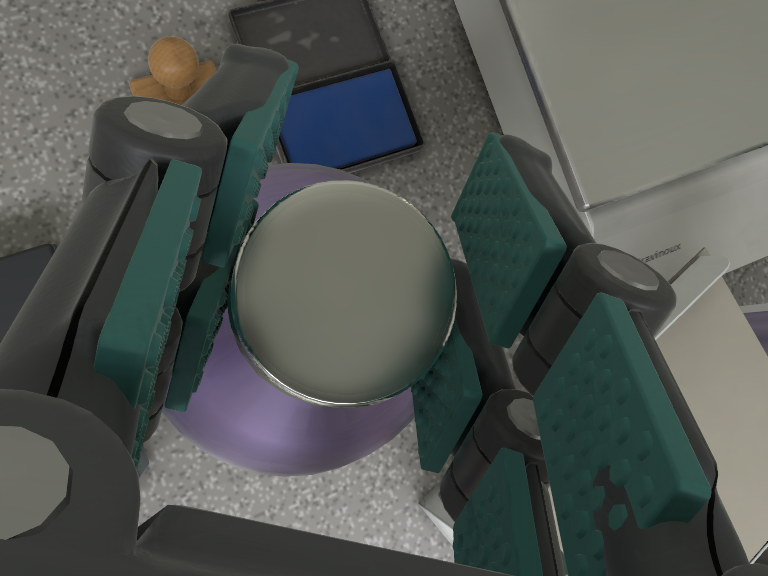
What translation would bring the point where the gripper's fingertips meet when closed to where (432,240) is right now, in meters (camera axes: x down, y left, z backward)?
(-0.001, -0.015, 0.004)

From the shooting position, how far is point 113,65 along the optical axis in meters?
0.493

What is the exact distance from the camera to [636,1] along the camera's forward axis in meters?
0.480

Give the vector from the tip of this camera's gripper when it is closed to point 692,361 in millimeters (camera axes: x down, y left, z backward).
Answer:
(33, -113, -106)

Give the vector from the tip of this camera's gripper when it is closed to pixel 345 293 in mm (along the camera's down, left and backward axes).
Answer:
(9, 1, 9)

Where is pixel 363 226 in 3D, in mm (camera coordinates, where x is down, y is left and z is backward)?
(-11, 4, -122)

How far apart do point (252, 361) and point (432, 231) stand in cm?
4.1

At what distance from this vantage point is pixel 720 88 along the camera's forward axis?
1.606 feet

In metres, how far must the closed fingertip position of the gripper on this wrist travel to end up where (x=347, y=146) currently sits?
0.399

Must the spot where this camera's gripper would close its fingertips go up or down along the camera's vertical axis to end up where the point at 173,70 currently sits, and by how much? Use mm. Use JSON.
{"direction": "up", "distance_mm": 131}

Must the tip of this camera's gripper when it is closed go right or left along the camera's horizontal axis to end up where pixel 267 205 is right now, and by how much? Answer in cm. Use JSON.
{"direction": "left", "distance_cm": 2.3}

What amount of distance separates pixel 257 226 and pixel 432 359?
0.129 ft

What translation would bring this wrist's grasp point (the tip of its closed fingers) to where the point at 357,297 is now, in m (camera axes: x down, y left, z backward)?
(0.009, -0.001, 0.008)

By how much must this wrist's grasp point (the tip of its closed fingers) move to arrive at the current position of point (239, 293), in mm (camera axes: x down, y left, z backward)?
(9, 19, 13)

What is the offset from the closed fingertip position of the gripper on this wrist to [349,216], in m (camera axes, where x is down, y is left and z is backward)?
(-0.005, 0.001, 0.007)

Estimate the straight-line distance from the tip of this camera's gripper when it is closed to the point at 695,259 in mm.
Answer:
155

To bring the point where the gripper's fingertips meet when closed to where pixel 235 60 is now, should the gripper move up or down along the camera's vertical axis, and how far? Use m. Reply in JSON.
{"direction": "up", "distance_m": 0.031}

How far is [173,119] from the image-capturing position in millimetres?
83

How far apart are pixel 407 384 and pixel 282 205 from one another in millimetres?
39

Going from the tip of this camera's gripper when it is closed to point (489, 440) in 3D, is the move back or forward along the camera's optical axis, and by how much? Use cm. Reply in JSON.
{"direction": "back", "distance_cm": 2.1}
